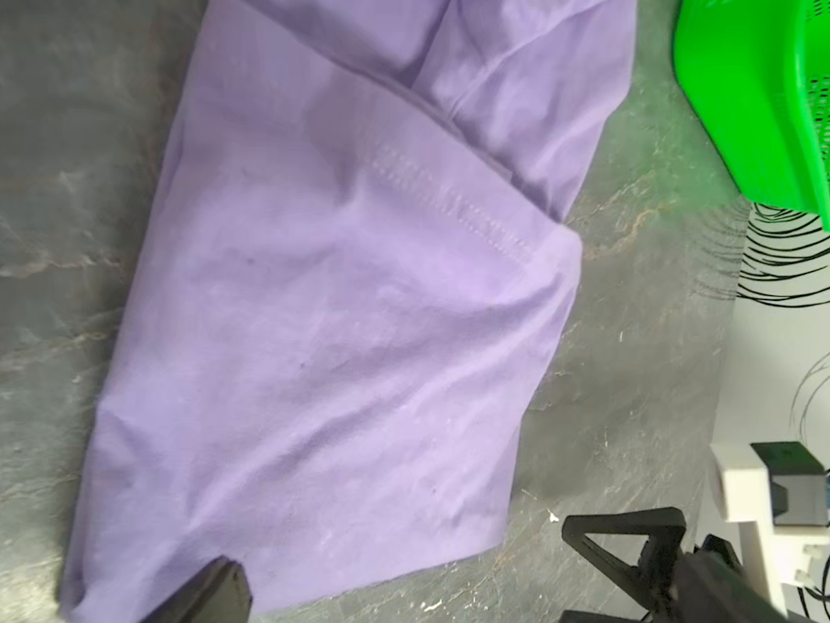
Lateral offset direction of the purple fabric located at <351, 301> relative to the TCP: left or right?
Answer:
left
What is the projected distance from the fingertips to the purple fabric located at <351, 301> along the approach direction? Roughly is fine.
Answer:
3 inches
